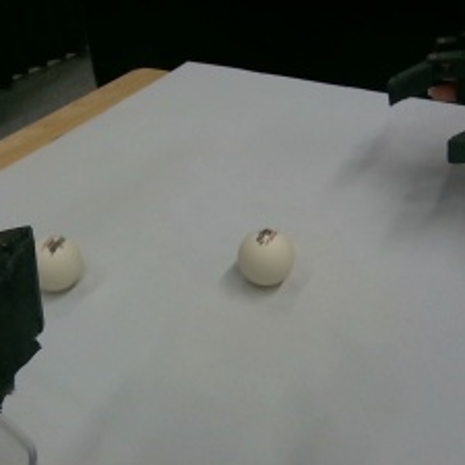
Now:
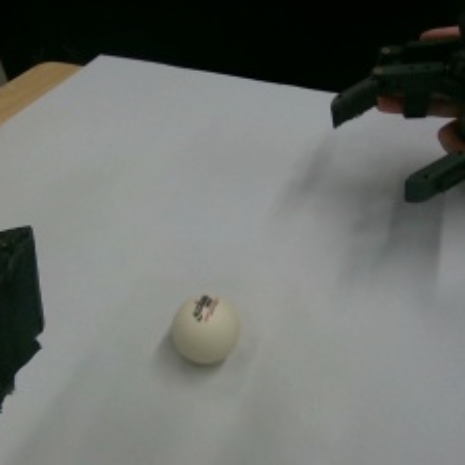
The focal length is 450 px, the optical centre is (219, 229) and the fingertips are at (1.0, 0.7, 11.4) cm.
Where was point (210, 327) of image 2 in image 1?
[269, 250]
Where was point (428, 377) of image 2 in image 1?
[460, 315]
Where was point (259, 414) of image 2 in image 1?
[306, 327]
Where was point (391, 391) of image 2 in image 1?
[424, 322]
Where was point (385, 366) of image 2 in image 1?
[421, 304]
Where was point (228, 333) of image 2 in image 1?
[284, 259]
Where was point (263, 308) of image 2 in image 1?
[316, 253]
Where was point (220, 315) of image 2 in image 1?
[278, 243]
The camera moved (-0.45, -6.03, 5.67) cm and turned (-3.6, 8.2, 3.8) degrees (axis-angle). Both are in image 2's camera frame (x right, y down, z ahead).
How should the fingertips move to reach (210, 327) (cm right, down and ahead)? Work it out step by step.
In image 1: (269, 250)
Lens distortion: small
With the camera's turn undone = (269, 250) rotated by (3.6, -8.2, -3.8) degrees = (205, 220)
Disparity in y = 220 - 327 = -107 px
Pixels from centre = 220 - 229 = -9 px
Depth = (focal length × move down - pixels from centre × move ahead) / disparity = (450 × (-6.03) - (-9) × 5.67) / (-107) = (-2713.5 - (-51.03)) / (-107) = -2662.47 / (-107) = 24.9 cm
Right of the camera = (x - centre x) × depth / focal length = (210 - 219) × 24.9 / 450 = -0.5 cm
Down from the camera = (y - centre y) × depth / focal length = (327 - 229) × 24.9 / 450 = 5.4 cm
From the fingertips = (right, down, depth) - fingertips = (-0.5, 5.4, 24.9) - (1.0, 0.7, 11.4) = (-1.5, 4.7, 13.5) cm
Would the fingertips close on that exact spot? no
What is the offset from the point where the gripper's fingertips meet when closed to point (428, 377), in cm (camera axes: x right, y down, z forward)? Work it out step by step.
In image 1: (460, 315)
Lens distortion: small
With the camera's turn undone = (460, 315) rotated by (3.6, -8.2, -3.8) degrees = (385, 269)
Disparity in y = 269 - 377 = -108 px
Pixels from centre = 269 - 229 = 40 px
Depth = (focal length × move down - pixels from centre × move ahead) / disparity = (450 × (-6.03) - 40 × 5.67) / (-108) = (-2713.5 - 226.8) / (-108) = -2940.3 / (-108) = 27.2 cm
Right of the camera ≈ 12.8 cm
Down from the camera ≈ 9.0 cm
From the fingertips = (right, down, depth) - fingertips = (12.8, 9.0, 27.2) - (1.0, 0.7, 11.4) = (11.8, 8.3, 15.8) cm
Would the fingertips close on that exact spot? no
